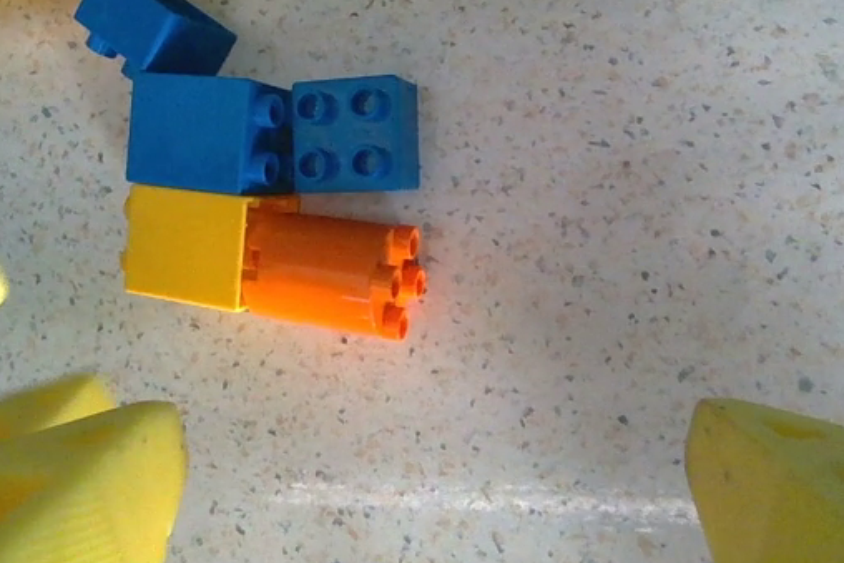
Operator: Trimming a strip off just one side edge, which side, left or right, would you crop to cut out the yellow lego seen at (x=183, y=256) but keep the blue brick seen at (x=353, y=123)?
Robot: left
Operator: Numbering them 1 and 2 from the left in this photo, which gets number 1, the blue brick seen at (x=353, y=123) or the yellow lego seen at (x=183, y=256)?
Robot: the yellow lego
